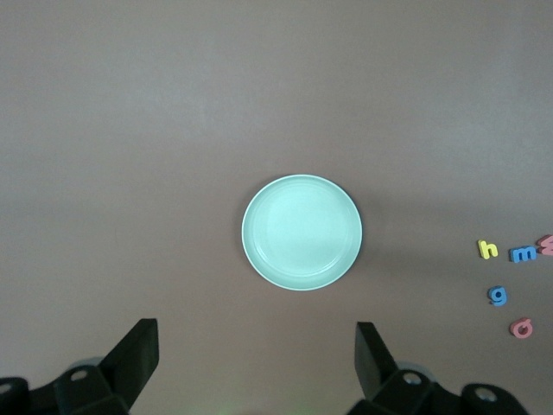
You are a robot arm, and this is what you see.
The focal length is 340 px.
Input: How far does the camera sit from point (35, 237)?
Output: 60.6 cm.
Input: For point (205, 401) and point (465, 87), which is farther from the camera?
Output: Point (205, 401).
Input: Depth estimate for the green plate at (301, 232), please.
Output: 57.7 cm.
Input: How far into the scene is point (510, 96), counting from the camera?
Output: 52.3 cm.
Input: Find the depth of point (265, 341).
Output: 62.4 cm.
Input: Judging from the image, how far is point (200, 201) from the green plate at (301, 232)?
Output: 18.2 cm.
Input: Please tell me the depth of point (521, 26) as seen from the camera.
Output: 50.4 cm.
